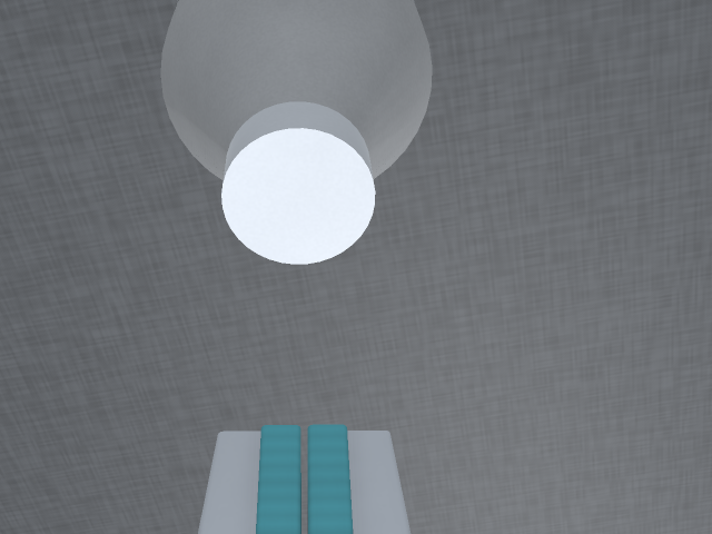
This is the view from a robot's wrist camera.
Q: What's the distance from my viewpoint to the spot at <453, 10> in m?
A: 0.375
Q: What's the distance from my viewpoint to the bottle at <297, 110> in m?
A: 0.182
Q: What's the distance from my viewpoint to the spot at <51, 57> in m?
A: 0.375
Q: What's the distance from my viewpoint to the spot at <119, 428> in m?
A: 0.480
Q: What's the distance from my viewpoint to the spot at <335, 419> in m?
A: 0.485
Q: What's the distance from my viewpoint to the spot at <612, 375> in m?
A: 0.480
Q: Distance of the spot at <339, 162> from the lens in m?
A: 0.179
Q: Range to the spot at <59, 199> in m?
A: 0.409
